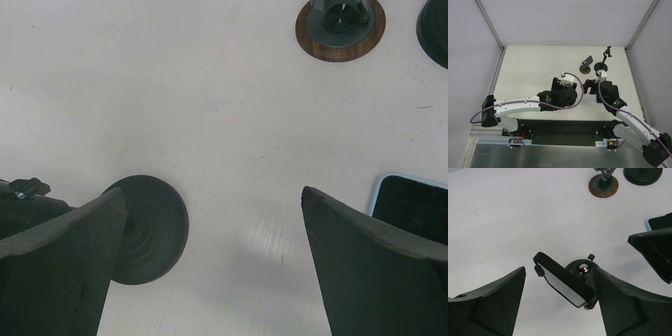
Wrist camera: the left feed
lateral gap to the phone seen at (x=425, y=205): 17.8 cm right.
the phone seen at (x=425, y=205) depth estimate: 25.4 cm.
